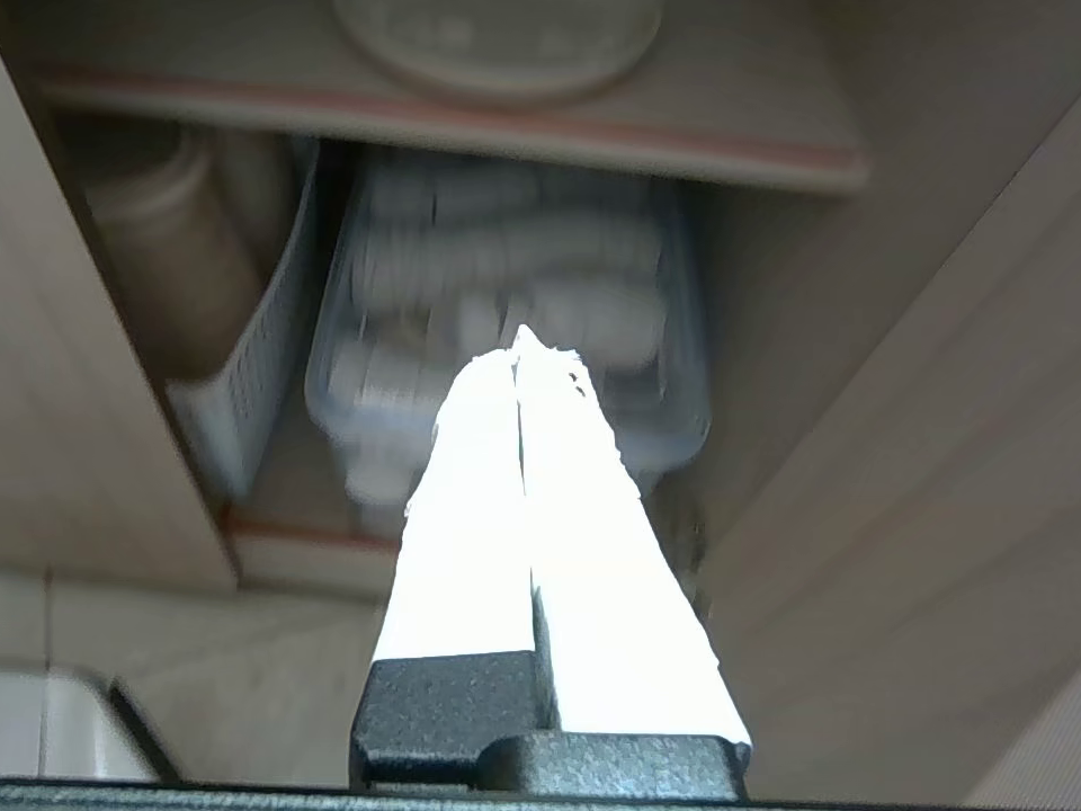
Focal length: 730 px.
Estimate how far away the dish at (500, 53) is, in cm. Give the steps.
True size: about 16.7 cm
Edge pixels: (363, 53), (645, 53)
Apparent size = 645 - 363 = 282 px
Distance from the camera = focal length * true size / apparent size = 730 * 16.7 / 282 = 43.2 cm
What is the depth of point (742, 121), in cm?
42.1
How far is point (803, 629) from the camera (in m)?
0.432
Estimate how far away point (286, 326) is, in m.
0.689
